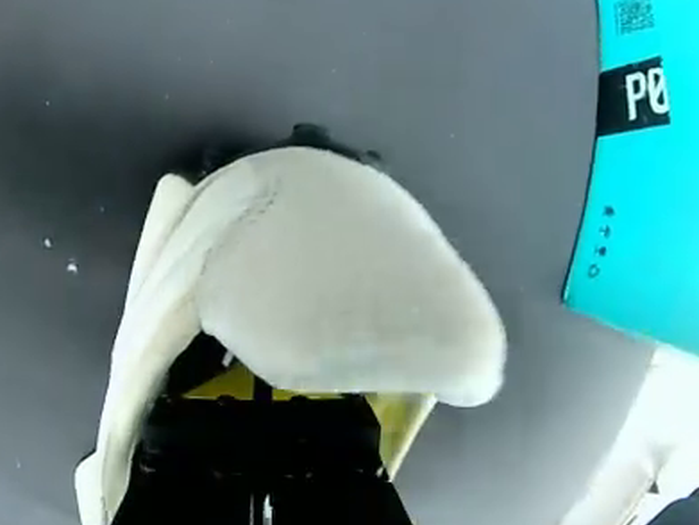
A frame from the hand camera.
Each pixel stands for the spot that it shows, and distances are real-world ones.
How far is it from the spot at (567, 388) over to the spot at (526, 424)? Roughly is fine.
Roughly 6cm.
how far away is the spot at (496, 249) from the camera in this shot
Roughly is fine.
Roughly 21cm.
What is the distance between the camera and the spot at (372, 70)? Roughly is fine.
Roughly 16cm.
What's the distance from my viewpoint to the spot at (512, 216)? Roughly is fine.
Roughly 21cm.
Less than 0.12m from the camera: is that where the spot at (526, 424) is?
No.
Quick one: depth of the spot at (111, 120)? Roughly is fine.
Roughly 12cm.
